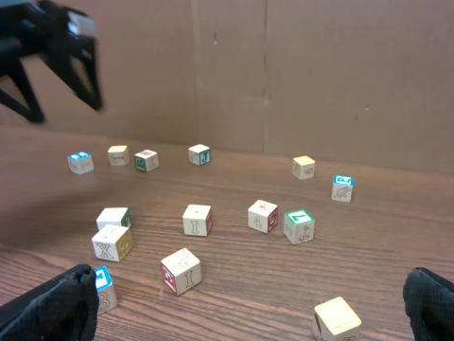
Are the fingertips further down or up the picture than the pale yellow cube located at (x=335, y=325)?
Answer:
Up
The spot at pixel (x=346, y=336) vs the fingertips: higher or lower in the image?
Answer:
Lower
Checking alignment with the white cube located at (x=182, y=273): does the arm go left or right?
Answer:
Left
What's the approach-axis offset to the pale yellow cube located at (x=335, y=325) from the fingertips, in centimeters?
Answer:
10.4 centimeters
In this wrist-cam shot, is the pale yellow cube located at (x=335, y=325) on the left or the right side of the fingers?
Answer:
Right
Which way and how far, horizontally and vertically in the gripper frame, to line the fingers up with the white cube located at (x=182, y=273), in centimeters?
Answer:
7.8 centimeters left and 15.1 centimeters down
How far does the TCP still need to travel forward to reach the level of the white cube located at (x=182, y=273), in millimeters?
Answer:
164 millimeters
